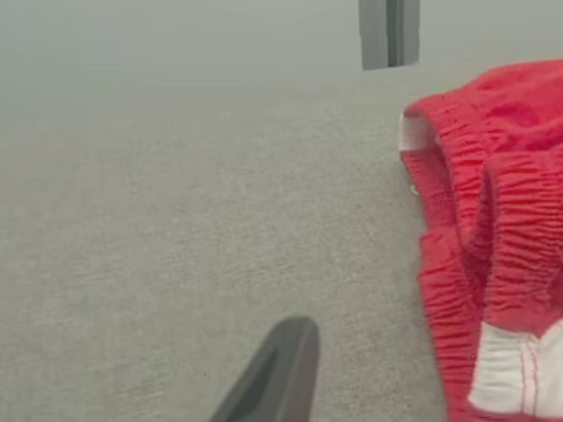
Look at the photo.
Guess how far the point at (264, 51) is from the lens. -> The depth is 0.722 m.
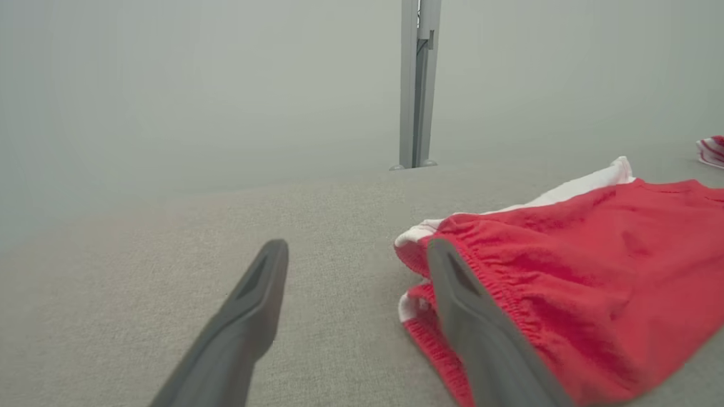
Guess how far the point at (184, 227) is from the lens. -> The depth is 0.336 m.
